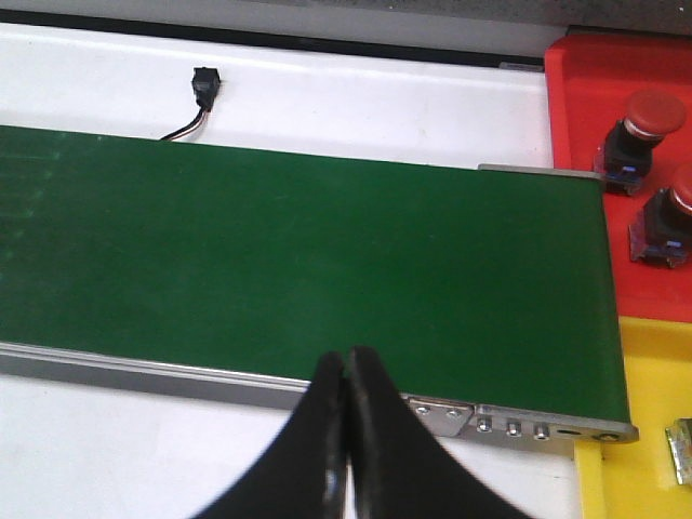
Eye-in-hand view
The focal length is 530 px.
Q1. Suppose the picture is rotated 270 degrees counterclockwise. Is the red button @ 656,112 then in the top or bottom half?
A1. bottom

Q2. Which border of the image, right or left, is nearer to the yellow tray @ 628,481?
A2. right

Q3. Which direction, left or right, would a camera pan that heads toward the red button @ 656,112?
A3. right

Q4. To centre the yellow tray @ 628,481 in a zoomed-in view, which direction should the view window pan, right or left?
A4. right

